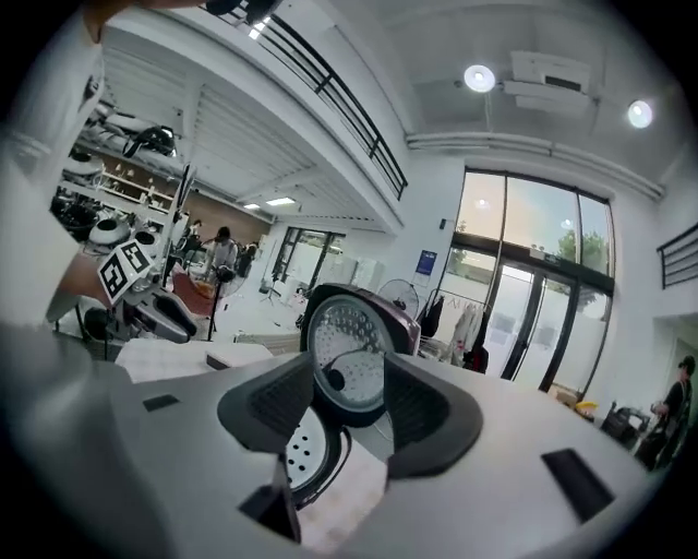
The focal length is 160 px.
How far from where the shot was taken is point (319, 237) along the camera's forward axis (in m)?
5.036

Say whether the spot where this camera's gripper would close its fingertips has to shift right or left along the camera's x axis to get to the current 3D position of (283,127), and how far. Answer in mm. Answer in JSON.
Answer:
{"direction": "left", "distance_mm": 656}

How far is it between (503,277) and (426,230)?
5.533ft

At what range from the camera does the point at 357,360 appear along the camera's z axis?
11.37 inches

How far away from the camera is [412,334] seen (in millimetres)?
234

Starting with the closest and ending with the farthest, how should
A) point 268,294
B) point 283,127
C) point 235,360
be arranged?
point 235,360
point 283,127
point 268,294

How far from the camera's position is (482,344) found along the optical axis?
1928 millimetres

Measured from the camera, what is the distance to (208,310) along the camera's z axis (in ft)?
6.066

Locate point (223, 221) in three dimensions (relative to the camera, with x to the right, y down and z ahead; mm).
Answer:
(-4119, -1766, 4482)

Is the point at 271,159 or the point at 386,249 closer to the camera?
the point at 271,159

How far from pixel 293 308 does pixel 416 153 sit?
5.296 meters

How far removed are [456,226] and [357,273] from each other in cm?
222.6

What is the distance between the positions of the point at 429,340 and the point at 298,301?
3404 millimetres

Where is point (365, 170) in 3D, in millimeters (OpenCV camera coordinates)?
(228, -1448, 2067)

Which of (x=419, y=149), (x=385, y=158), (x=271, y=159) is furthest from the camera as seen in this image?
(x=419, y=149)

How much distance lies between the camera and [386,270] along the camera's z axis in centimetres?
337.5

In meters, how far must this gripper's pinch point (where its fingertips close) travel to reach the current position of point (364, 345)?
0.194

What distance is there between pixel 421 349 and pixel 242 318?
335.3cm

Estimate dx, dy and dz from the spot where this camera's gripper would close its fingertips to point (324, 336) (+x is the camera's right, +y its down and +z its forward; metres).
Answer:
(-0.048, 0.083, 0.243)

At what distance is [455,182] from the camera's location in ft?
9.554

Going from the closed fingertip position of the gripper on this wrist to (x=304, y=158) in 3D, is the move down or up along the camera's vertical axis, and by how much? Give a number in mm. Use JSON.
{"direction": "up", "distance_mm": 1794}

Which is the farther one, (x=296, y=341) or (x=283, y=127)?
(x=296, y=341)

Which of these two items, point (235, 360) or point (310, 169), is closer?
point (235, 360)

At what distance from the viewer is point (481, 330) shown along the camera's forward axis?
1.967 meters

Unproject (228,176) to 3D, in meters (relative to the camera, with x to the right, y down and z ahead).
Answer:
(-3.162, -2.587, 3.371)

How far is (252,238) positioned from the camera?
5.138m

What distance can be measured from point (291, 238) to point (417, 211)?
3.996 metres
